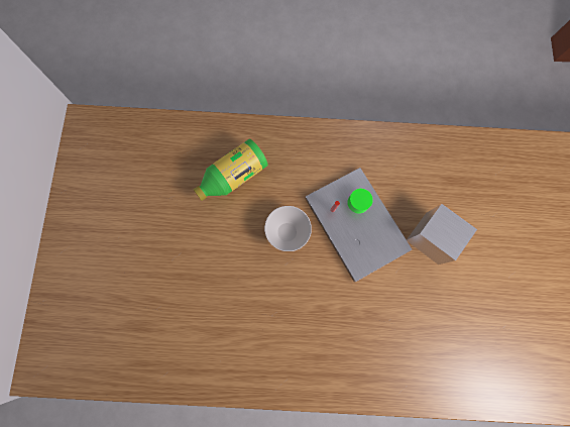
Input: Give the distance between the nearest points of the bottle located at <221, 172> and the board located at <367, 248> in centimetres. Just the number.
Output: 10
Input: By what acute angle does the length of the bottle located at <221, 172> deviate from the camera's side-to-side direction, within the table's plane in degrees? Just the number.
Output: 38
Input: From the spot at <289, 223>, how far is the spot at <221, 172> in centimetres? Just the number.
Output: 18
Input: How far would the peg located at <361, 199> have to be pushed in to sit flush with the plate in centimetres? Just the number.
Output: 3
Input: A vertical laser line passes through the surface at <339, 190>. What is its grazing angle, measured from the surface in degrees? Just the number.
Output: 90
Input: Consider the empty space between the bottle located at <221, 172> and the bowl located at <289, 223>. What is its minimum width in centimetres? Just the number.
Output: 9
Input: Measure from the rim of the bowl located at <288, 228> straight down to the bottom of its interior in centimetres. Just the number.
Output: 4
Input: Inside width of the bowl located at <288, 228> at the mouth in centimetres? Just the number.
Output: 9
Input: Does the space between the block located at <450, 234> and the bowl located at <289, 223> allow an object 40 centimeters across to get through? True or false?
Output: false
